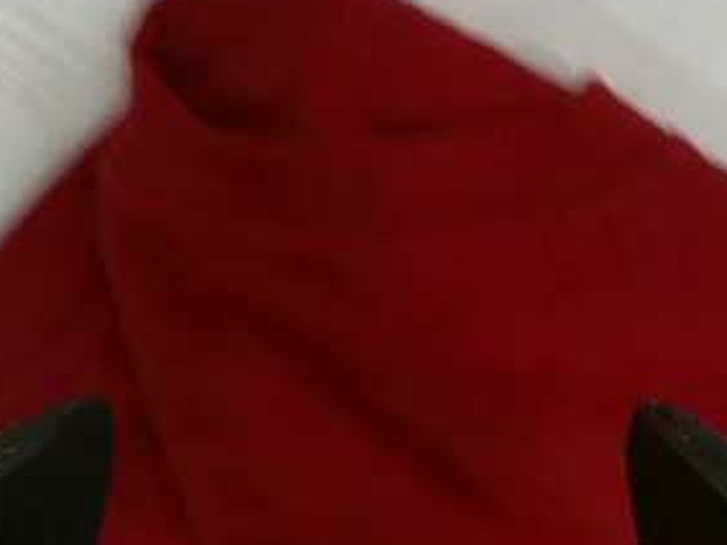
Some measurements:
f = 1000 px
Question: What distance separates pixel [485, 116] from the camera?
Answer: Maybe 0.190m.

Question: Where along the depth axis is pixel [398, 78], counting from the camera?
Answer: The depth is 0.184m.

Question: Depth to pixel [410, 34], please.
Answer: It's 0.183m away.

